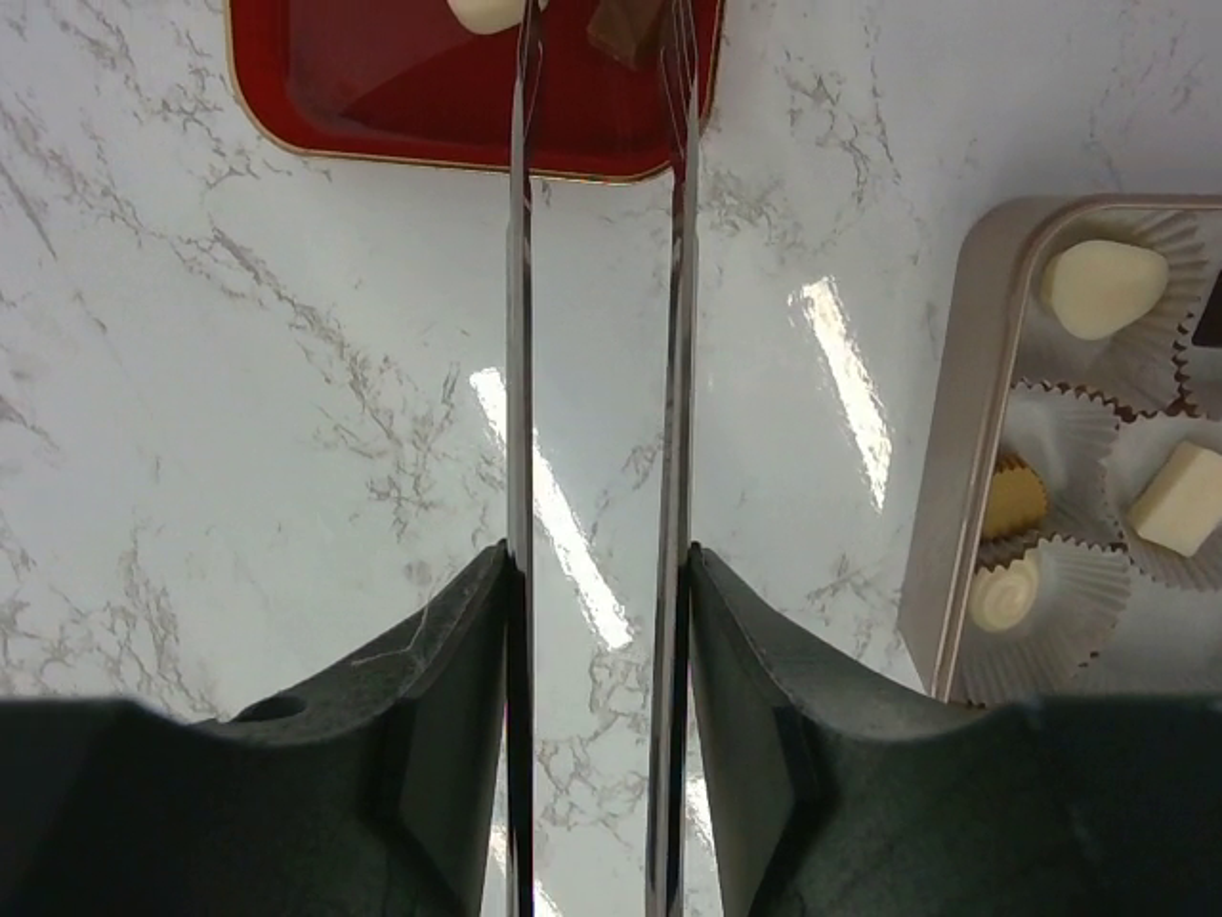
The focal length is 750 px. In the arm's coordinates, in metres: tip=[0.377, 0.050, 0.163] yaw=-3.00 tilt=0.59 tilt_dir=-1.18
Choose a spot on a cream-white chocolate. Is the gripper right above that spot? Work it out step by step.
Cream-white chocolate: pixel (1100, 285)
Going straight down, the gripper lands at: (664, 402)
Gap right in the image ≈ 0.141 m
Gap up in the image ≈ 0.048 m
Image right, in the arm's axes = (cos(yaw), sin(yaw)) = (cos(-3.00), sin(-3.00)) = (-0.990, -0.141)
Image up, in the arm's axes = (-sin(yaw), cos(yaw)) = (0.141, -0.990)
Move = gap right · image right + gap up · image up = 0.141 · (-0.990, -0.141) + 0.048 · (0.141, -0.990) = (-0.133, -0.067) m
New position = tip + move = (0.377, 0.050) + (-0.133, -0.067) = (0.244, -0.017) m
Distance to move = √((-0.133)² + (-0.067)²) = 0.149 m
Lined up (within 0.02 m)? 0.149 ≥ 0.02, so no
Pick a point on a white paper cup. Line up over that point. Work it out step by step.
White paper cup: pixel (1016, 663)
Going straight down, the gripper lands at: (664, 402)
Gap right in the image ≈ 0.142 m
Gap up in the image ≈ -0.099 m
Image right, in the arm's axes = (cos(yaw), sin(yaw)) = (cos(-3.00), sin(-3.00)) = (-0.990, -0.141)
Image up, in the arm's axes = (-sin(yaw), cos(yaw)) = (0.141, -0.990)
Move = gap right · image right + gap up · image up = 0.142 · (-0.990, -0.141) + (-0.099) · (0.141, -0.990) = (-0.155, 0.078) m
New position = tip + move = (0.377, 0.050) + (-0.155, 0.078) = (0.222, 0.128) m
Distance to move = √((-0.155)² + 0.078²) = 0.174 m
Lined up to begin with (within 0.02 m)? 0.174 ≥ 0.02, so no
